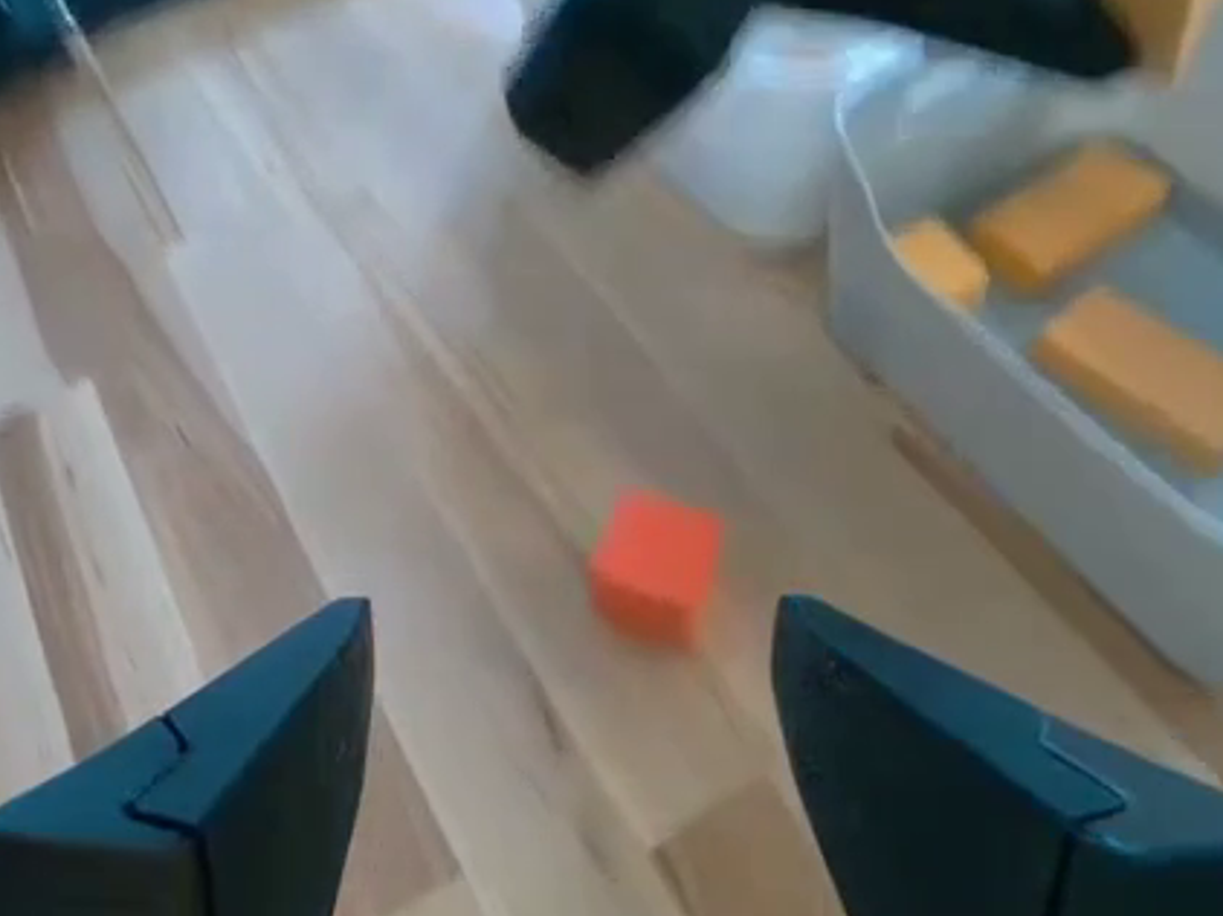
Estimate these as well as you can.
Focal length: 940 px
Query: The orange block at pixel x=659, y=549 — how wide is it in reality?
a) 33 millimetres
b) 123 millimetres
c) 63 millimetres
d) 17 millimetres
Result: a
